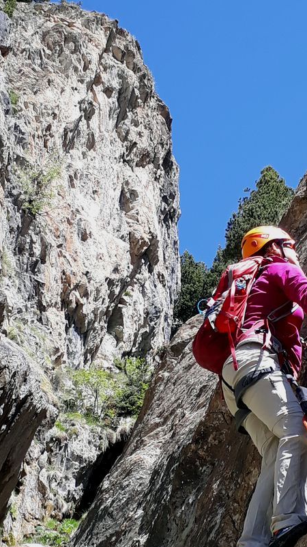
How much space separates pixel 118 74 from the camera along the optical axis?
44241 mm

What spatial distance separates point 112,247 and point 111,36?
9325 mm

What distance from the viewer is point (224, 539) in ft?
25.0

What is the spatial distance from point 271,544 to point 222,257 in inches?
1474

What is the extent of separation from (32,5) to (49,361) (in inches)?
679

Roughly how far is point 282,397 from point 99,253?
1289 inches

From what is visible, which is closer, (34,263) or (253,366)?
(253,366)

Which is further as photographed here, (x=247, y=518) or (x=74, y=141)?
(x=74, y=141)

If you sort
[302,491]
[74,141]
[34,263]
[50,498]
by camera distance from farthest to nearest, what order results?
[74,141]
[34,263]
[50,498]
[302,491]

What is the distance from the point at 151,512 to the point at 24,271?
2425 centimetres

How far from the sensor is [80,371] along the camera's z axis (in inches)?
1331

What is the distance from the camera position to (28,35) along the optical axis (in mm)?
41309

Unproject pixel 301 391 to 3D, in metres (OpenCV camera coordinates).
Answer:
(0.89, 0.71, 6.69)

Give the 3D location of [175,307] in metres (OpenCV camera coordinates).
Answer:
(0.95, 1.45, 47.74)

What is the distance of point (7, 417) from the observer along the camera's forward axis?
63.3 ft

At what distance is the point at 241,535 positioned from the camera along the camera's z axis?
7109 millimetres

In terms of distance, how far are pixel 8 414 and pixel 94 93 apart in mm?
24852

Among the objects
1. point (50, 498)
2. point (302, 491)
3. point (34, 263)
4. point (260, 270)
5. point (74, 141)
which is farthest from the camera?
point (74, 141)

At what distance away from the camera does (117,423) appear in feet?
106

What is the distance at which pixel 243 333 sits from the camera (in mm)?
7224

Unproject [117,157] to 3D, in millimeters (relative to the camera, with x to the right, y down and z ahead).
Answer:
(-1390, -4443, 43351)

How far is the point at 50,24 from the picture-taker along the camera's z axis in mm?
42387

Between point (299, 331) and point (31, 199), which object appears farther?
point (31, 199)
